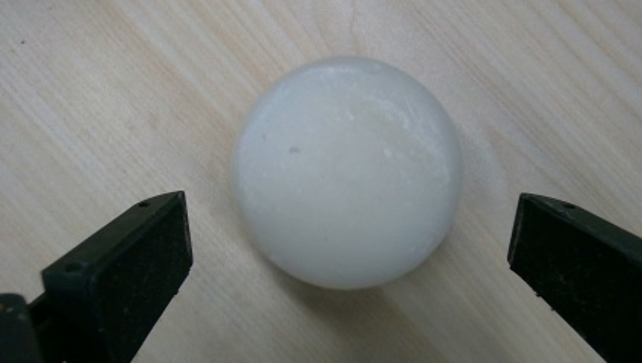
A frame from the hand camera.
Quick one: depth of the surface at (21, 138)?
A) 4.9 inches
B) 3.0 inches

A

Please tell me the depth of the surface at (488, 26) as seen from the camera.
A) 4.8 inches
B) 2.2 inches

A

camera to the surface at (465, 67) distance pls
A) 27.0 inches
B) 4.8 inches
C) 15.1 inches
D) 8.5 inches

B

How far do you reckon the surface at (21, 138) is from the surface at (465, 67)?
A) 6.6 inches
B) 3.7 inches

A

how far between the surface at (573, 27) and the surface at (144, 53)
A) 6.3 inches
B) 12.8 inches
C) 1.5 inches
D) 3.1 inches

A

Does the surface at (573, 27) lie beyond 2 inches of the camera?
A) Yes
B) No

A

